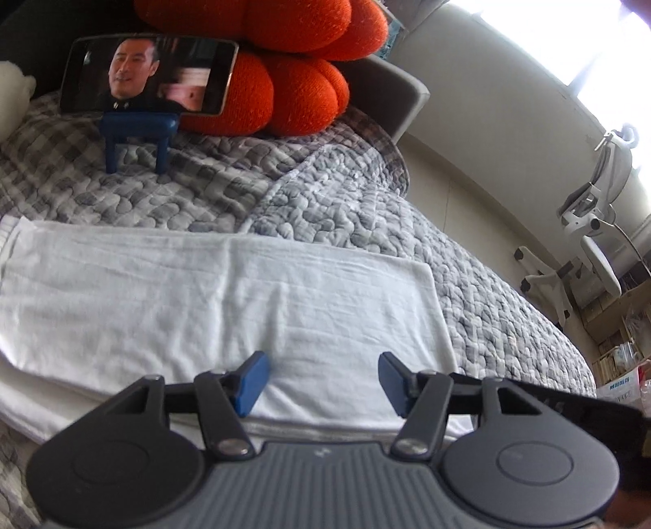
Query: Depth to point <504, 208>, please. In centimetres, please.
Result: About 180.1 centimetres
Query: Which lies at the greater depth: point <281, 251> or point <343, 361>?
Result: Point <281, 251>
Query: how far point <343, 361> from point <479, 53>
In centimetres, please.
Result: About 205.6 centimetres
